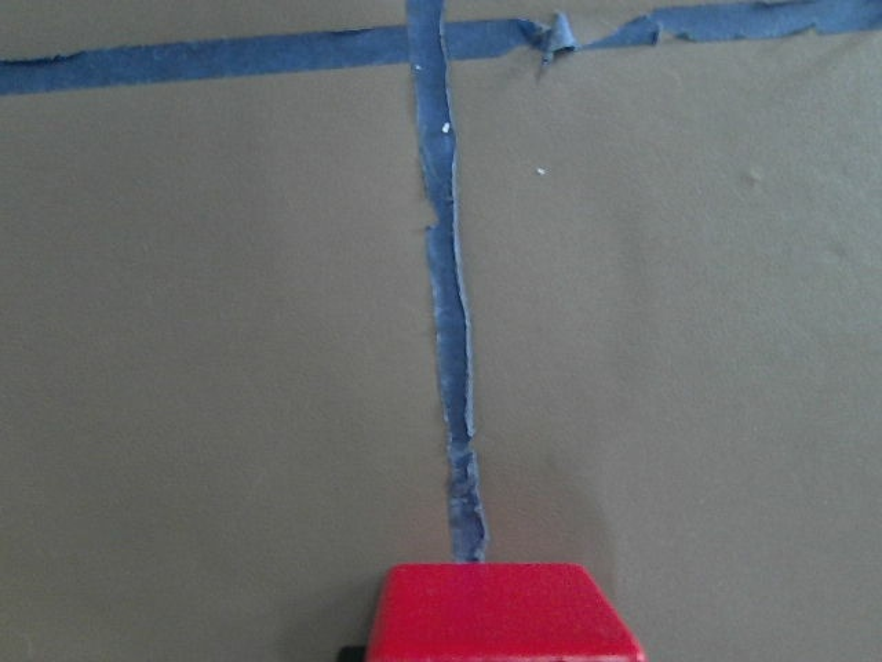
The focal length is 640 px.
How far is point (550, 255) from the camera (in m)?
0.165
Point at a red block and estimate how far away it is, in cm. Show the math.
Pixel: (445, 613)
Opposite edges: (378, 613), (615, 613)
Size in pixels = 615 - 378 = 237 px
Physical size ≈ 4.8 cm
Depth = focal length · physical size / size in pixels = 640 · 4.8 / 237 = 13.0 cm
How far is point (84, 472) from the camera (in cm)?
16.0
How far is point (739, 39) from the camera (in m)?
0.168
